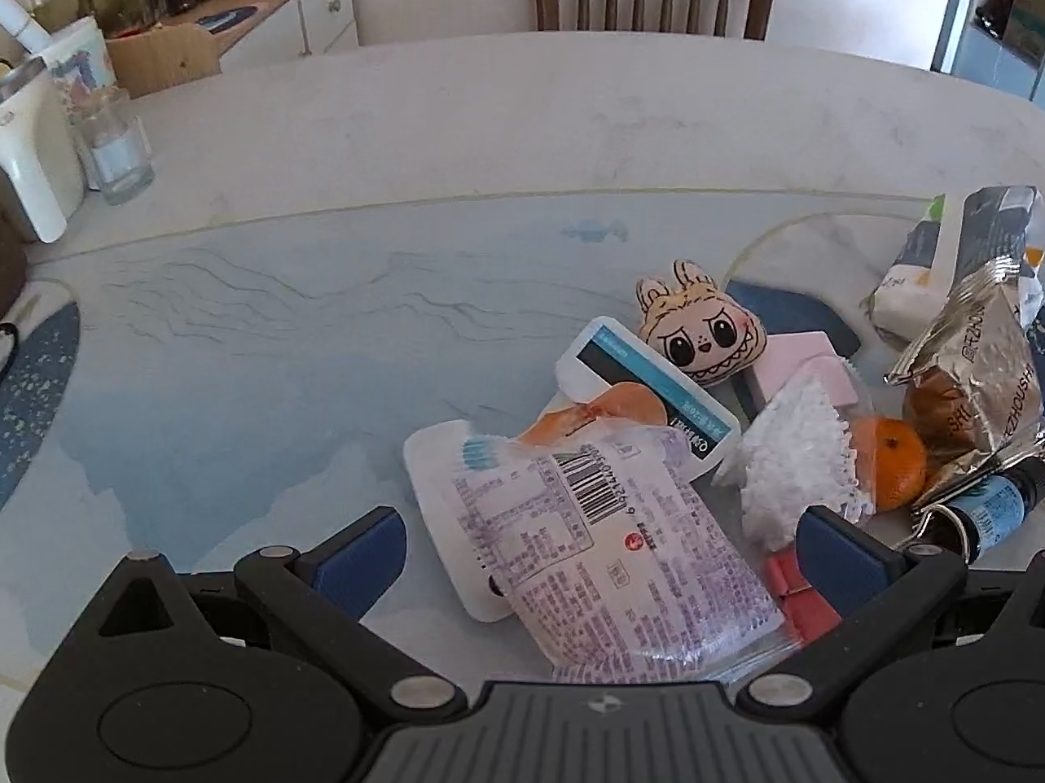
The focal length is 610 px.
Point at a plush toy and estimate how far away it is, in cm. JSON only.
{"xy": [697, 325], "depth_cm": 23.9}
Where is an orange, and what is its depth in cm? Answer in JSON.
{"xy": [887, 447], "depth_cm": 20.4}
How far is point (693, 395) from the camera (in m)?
0.229
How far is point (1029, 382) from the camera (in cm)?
20.7
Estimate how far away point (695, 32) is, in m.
1.073
